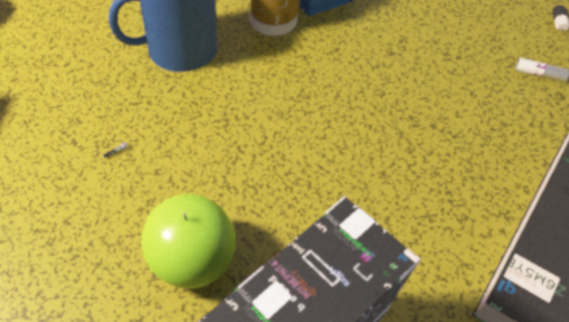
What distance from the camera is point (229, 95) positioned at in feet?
1.923

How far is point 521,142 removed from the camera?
57.8cm

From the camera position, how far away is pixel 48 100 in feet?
1.846

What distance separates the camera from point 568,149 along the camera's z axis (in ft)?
1.764

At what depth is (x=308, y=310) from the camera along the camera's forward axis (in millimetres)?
295

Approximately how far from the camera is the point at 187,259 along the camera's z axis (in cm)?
40.6

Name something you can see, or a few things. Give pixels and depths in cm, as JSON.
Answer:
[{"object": "battery", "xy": [542, 70], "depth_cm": 62.4}, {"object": "mug", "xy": [174, 18], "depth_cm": 53.8}]
